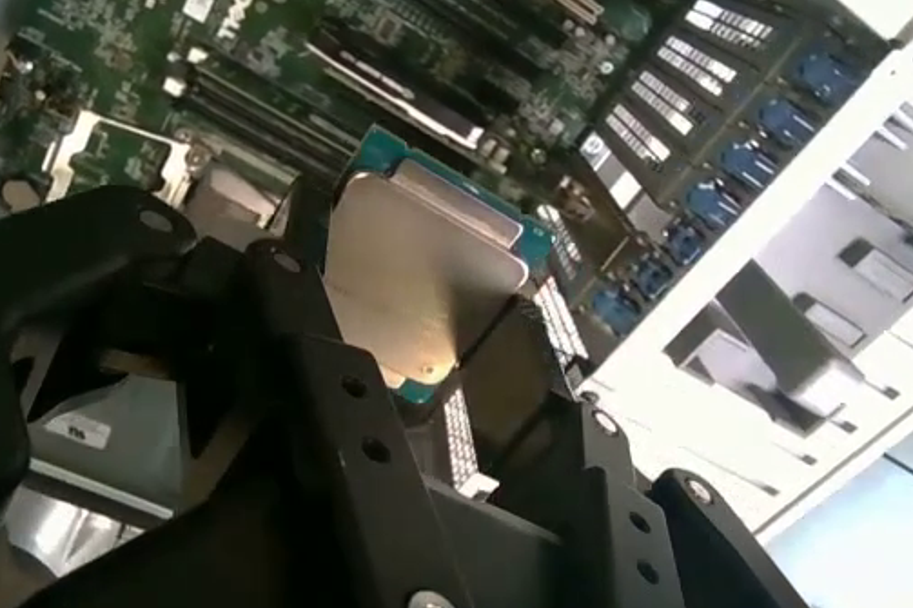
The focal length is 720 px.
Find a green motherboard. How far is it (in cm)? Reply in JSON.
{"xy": [227, 11], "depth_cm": 36.3}
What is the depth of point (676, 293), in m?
0.282
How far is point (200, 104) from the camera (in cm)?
38.5
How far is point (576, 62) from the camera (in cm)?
38.0
